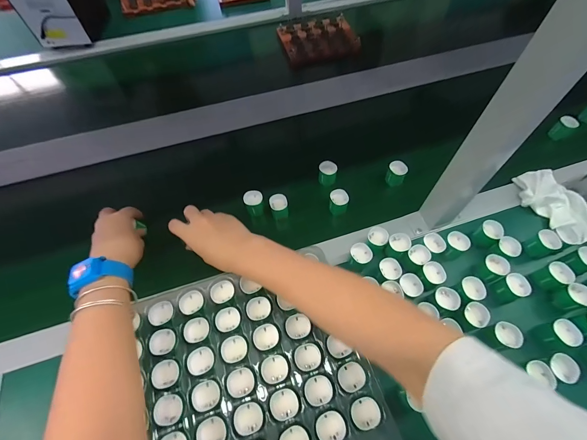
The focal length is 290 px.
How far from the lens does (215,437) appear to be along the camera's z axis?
31.3 centimetres

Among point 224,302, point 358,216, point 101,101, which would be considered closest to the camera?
point 224,302

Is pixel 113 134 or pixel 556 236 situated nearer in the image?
pixel 556 236

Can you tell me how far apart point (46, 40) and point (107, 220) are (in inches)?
27.04

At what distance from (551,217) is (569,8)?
359mm

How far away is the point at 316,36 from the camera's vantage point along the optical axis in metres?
0.736

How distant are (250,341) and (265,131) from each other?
1.946ft

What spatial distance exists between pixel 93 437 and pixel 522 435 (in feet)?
0.945

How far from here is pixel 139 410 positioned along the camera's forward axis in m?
0.257

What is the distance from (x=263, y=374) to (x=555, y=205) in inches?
19.77

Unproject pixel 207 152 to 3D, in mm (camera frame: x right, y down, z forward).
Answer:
(-243, -193, 819)

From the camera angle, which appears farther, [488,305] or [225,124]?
[225,124]

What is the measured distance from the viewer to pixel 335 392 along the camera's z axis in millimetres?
319

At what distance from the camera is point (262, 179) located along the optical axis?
2.721 feet

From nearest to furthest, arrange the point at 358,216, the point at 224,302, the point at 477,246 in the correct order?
the point at 224,302, the point at 477,246, the point at 358,216

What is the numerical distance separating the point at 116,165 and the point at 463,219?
94.4cm

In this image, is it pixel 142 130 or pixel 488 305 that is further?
pixel 142 130

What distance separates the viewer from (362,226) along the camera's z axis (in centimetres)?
71.9

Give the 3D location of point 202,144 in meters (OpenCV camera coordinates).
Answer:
(-0.256, -0.212, 0.810)

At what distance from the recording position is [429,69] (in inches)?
24.95

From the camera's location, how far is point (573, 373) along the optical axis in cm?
32.2

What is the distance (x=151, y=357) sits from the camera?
0.345 metres

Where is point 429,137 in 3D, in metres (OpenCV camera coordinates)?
(0.266, -0.162, 0.559)
